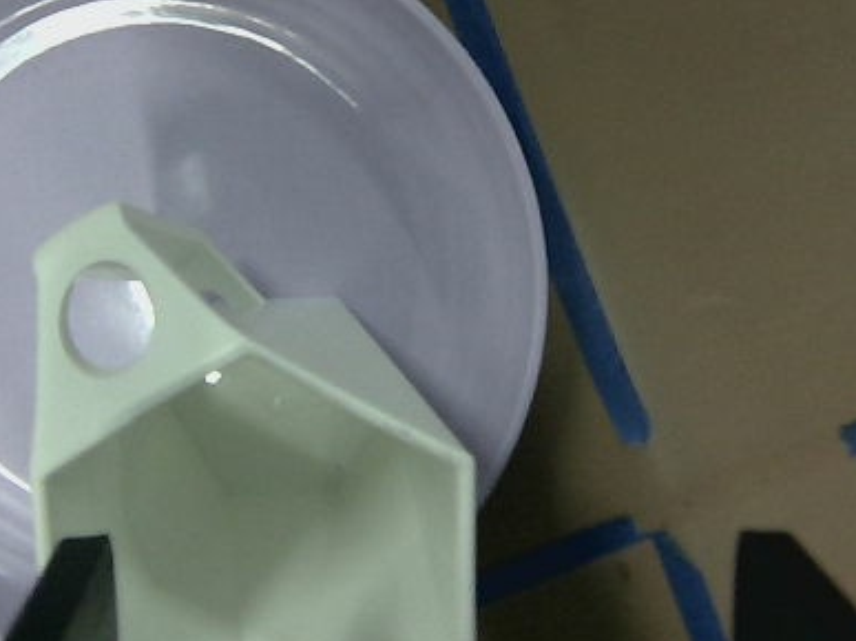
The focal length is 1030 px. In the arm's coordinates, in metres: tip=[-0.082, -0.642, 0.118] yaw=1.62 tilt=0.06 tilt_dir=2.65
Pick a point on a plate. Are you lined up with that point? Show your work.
Plate: pixel (195, 62)
Where the gripper would land: (393, 385)
Error right in the image ≈ -0.048 m
Error up in the image ≈ 0.081 m
Image right, in the arm's axes = (cos(yaw), sin(yaw)) = (cos(1.62), sin(1.62)) = (-0.049, 0.999)
Image up, in the arm's axes = (-sin(yaw), cos(yaw)) = (-0.999, -0.049)
Move = error right × image right + error up × image up = -0.048 × (-0.049, 0.999) + 0.081 × (-0.999, -0.049) = (-0.079, -0.052) m
New position = tip + move = (-0.082, -0.642) + (-0.079, -0.052) = (-0.161, -0.694) m
Length of the move = √((-0.079)² + (-0.052)²) = 0.095 m
Lined up (within 0.02 m)? 0.095 ≥ 0.02, so no
